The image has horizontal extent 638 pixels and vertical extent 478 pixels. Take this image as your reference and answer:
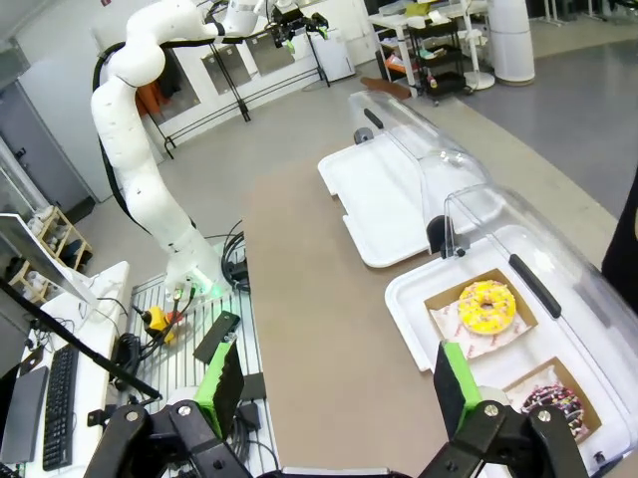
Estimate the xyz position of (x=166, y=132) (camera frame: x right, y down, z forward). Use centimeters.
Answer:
(-187.3, -139.5, 401.1)

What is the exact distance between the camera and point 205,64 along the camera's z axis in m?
3.621

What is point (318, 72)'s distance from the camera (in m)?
3.981

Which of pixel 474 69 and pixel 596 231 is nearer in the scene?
pixel 596 231

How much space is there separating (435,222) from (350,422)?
0.367 metres

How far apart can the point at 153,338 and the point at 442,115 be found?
270.4 centimetres

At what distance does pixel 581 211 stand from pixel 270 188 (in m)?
1.694

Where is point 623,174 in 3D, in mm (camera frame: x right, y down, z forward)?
(1910, -452, 1655)

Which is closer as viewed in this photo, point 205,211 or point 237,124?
point 205,211

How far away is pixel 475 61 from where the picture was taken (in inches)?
106.77

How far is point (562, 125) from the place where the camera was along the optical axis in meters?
2.163

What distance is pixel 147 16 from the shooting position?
26.14 inches

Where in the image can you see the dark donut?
(551, 402)

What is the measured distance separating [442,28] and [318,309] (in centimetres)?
279.5

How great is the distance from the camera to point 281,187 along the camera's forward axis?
100.5 centimetres

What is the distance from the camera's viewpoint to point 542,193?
1.799 metres

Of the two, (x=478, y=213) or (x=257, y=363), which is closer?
(x=478, y=213)

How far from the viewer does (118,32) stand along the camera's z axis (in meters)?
2.948

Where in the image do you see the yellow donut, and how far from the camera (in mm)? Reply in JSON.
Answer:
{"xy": [484, 306], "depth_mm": 520}
